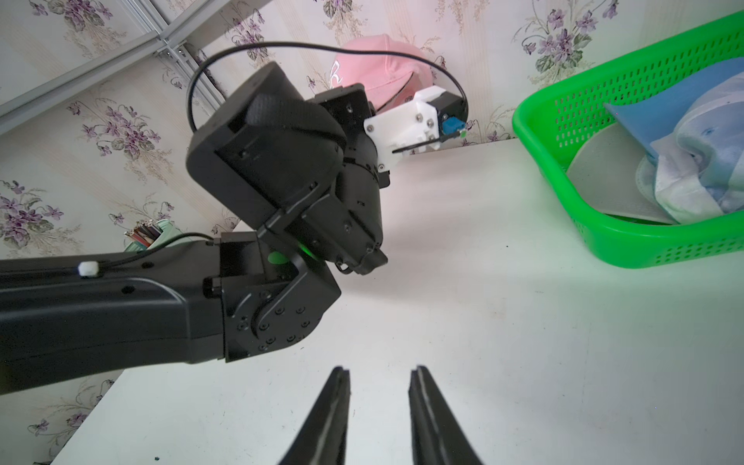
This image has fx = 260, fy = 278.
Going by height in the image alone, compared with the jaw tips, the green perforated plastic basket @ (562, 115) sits higher.
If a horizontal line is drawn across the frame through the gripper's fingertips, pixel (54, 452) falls below it.
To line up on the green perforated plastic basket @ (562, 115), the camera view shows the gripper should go up.
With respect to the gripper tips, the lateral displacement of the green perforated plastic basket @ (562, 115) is 26.3 centimeters to the right.
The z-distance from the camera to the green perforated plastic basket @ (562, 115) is 37.1 centimeters.
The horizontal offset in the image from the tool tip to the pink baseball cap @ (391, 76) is 1.8 centimeters to the right.
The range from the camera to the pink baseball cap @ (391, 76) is 33.6 centimeters.
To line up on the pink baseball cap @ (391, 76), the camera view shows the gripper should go up.
